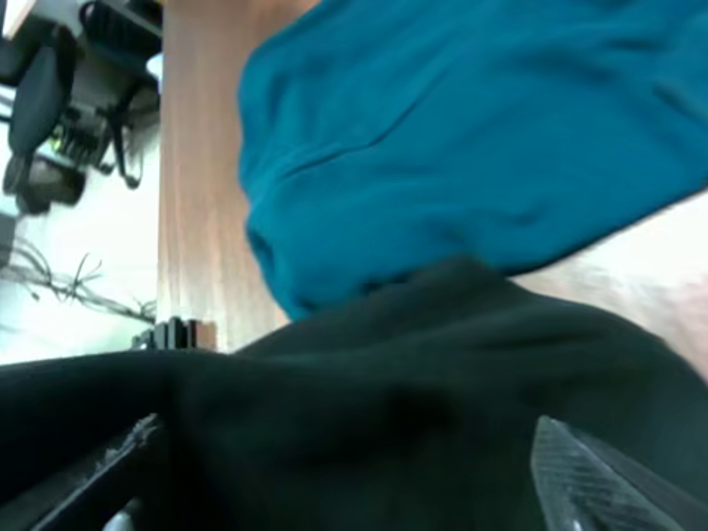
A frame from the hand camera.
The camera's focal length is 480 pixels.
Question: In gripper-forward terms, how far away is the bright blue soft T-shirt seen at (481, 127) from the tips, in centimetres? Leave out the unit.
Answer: 17.1

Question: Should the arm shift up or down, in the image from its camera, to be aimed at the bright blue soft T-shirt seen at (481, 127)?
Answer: up

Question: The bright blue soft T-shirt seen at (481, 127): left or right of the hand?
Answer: right

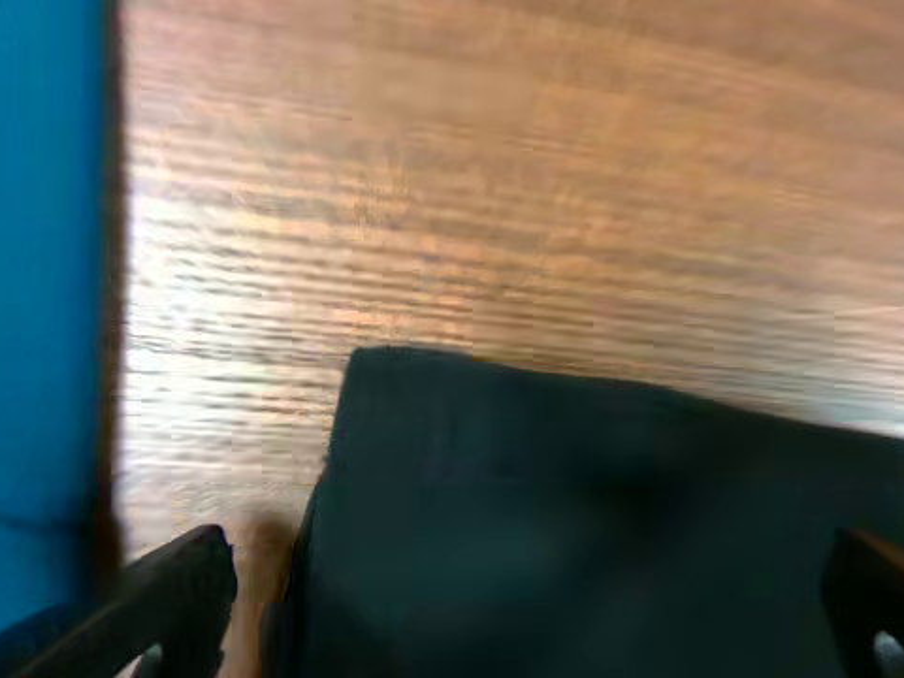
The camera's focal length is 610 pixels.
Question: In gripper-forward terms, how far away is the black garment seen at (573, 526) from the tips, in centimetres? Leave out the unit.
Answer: 1.9

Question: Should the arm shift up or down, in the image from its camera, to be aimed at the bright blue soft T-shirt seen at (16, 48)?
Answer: up

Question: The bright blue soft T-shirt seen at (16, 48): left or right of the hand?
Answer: left

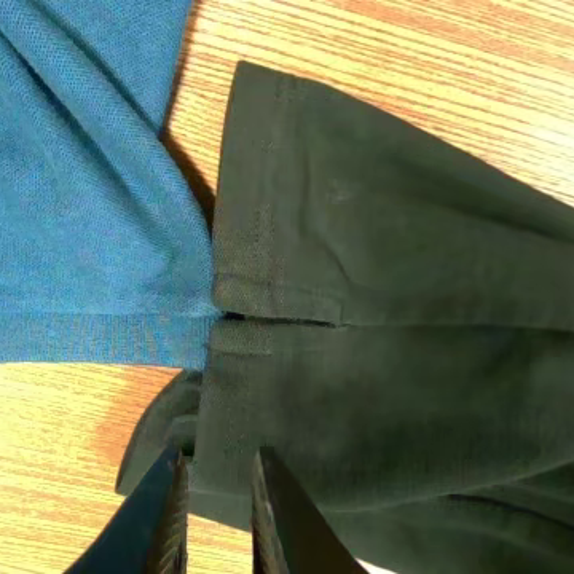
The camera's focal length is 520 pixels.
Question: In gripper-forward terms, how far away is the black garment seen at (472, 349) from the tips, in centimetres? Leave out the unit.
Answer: 9.1

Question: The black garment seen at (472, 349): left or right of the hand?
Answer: right

